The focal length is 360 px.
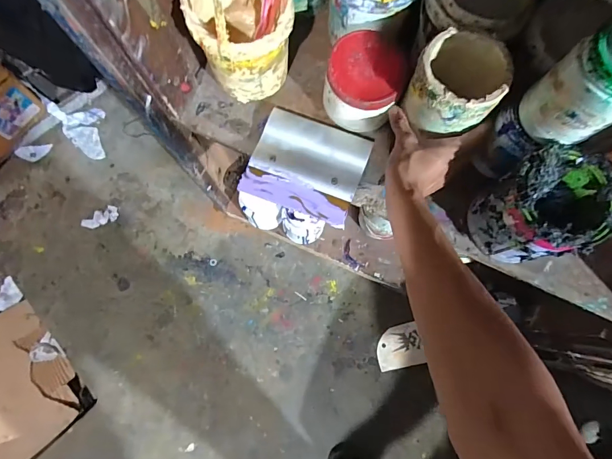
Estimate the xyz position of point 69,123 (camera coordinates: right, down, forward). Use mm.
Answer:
(-717, -322, 1124)

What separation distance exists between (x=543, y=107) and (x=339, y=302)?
0.684 m

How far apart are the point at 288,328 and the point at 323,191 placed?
546 mm

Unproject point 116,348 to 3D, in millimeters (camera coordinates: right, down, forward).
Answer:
(-490, 308, 956)

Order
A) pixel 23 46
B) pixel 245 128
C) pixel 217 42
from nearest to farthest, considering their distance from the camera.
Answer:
pixel 217 42
pixel 245 128
pixel 23 46

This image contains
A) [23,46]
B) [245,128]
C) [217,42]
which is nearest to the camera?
[217,42]

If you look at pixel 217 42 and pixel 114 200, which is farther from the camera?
pixel 114 200

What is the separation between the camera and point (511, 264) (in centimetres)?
48.1

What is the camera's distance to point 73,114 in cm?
112.8

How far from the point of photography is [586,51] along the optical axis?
31.4cm

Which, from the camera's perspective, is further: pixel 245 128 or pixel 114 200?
pixel 114 200

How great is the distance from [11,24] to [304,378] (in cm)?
110.1

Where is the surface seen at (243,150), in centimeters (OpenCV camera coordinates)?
(-9.0, -11.5, 53.1)

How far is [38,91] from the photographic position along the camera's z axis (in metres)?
1.108

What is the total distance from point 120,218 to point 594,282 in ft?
3.504

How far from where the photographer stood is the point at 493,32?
408mm

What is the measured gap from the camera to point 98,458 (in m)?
0.885

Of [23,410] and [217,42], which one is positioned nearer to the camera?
[217,42]

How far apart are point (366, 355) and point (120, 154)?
0.902m

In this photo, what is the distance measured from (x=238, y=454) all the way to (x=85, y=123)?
3.359ft

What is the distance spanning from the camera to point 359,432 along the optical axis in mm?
895

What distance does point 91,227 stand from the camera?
3.360 feet

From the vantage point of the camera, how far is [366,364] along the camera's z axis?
0.923 metres
